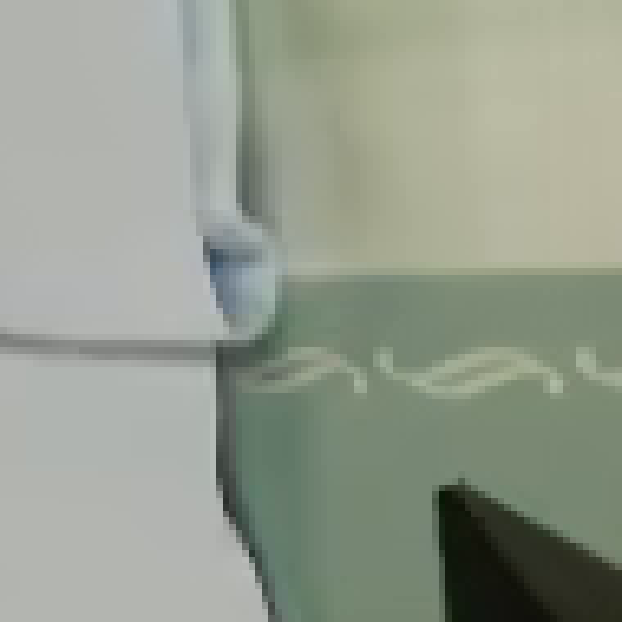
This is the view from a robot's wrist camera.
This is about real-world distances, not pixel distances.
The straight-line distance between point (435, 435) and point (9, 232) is 93 millimetres.
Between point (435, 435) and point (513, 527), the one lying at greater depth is point (435, 435).
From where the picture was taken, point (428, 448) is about 288 millimetres away.
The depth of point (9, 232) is 300 millimetres.
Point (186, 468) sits 311 millimetres from the camera.
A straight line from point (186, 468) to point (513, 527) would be 135 millimetres long.
